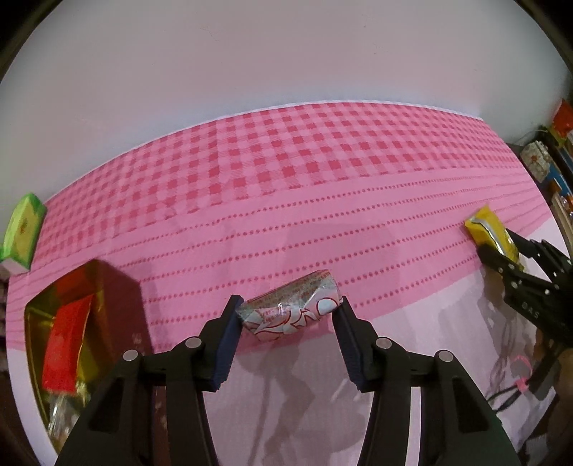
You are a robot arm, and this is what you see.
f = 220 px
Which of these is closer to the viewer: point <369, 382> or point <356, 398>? point <369, 382>
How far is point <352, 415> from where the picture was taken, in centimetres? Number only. 11
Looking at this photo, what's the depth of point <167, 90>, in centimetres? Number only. 21
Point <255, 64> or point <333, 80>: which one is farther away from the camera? point <333, 80>
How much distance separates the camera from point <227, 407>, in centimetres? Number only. 12
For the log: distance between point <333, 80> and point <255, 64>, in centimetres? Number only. 12
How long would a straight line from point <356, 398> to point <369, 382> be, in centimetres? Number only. 9
